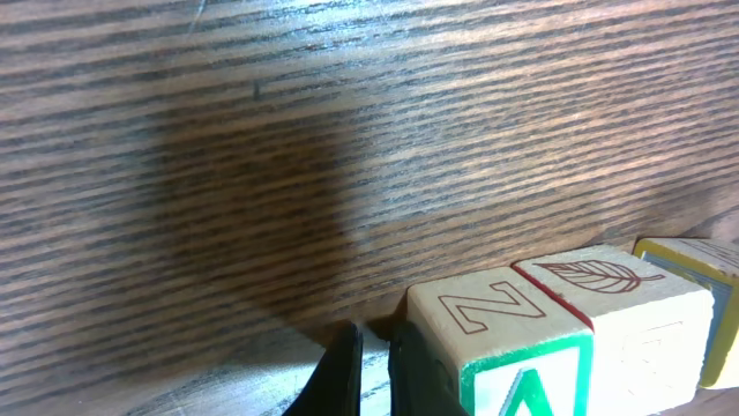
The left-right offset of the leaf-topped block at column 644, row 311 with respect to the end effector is 0.057 m right.
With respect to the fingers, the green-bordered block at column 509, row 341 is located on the right.
